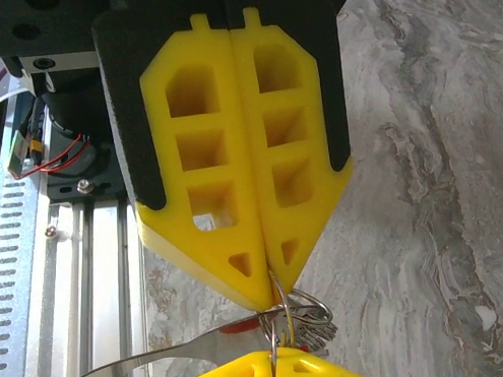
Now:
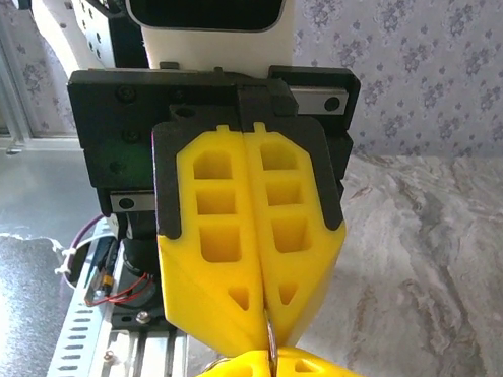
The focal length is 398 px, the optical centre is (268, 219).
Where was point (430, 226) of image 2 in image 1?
[414, 58]
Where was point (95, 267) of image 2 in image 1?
[16, 131]
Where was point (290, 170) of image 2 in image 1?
moved
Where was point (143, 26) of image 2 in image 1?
out of view
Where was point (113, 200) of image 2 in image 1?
moved
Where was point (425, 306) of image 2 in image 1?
[404, 152]
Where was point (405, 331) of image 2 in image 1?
[382, 181]
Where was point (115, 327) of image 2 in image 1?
[54, 200]
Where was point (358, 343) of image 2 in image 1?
hidden
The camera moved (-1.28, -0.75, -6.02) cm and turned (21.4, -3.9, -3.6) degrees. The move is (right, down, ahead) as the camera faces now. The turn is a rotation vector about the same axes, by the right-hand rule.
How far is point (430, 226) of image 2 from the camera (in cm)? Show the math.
Match in image 1: (414, 58)
Lens distortion: small
Without the rotation = (414, 58) rotated by (-21.4, 3.9, 3.6) degrees = (439, 222)
Shift in x = 439 - 430 = 9 px, too small to triangulate
Depth by eye ~ 59.0 cm
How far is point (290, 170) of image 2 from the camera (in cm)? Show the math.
Match in image 1: it moved, so can't triangulate
Depth by eye ~ 11.6 cm
